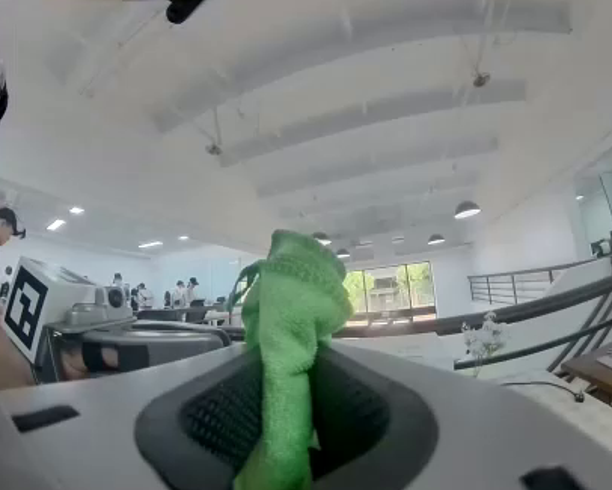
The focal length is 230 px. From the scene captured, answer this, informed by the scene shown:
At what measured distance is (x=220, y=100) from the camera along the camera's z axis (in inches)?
96.17

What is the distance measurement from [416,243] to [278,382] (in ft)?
21.64

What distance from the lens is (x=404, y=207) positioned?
5442 millimetres

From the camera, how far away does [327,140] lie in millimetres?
3561

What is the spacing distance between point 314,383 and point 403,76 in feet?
11.14

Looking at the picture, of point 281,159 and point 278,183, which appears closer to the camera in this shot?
point 281,159

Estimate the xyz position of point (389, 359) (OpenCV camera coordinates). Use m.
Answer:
(0.034, 0.046, 0.085)

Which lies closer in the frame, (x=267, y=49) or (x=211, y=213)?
(x=267, y=49)

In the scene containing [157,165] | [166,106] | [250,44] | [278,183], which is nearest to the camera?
[250,44]

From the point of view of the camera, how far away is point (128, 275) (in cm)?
423.1

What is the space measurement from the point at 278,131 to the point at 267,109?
1.697ft

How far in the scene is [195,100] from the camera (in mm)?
2372

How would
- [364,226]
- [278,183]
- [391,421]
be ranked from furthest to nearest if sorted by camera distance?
[364,226], [278,183], [391,421]

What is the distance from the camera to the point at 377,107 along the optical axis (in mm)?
3008

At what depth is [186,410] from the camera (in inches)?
2.08

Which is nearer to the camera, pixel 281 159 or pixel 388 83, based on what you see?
pixel 388 83

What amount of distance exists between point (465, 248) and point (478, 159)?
103.42 inches

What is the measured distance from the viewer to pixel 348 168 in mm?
4282

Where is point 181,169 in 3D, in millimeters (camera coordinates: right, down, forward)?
(-1979, -1199, 3223)

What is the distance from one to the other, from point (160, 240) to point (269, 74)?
4.14 meters

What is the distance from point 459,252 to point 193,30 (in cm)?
702.7

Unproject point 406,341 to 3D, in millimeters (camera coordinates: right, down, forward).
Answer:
(354, 339, 749)

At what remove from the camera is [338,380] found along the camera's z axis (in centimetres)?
8.1
